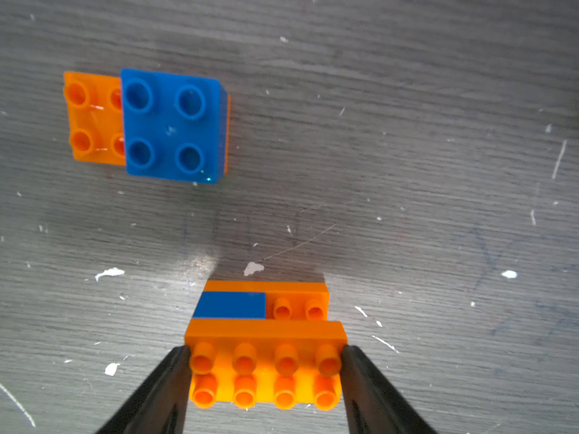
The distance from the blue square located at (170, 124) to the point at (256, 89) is 4.1 centimetres.
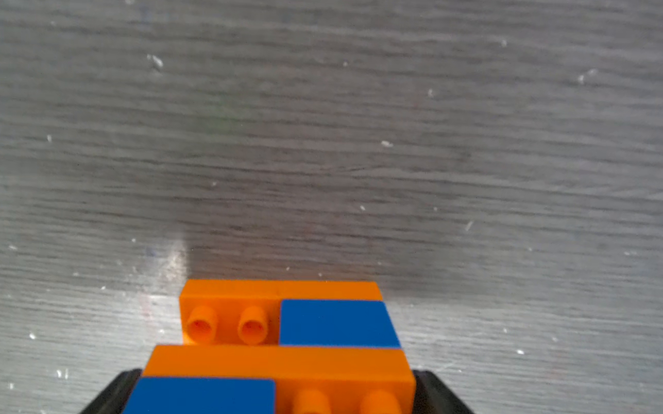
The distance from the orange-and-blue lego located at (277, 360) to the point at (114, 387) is 4.1 centimetres.
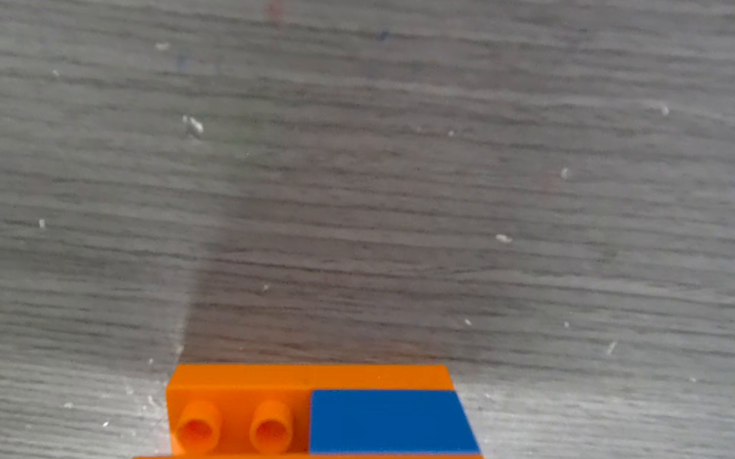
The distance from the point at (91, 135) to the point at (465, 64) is 7.6 centimetres.
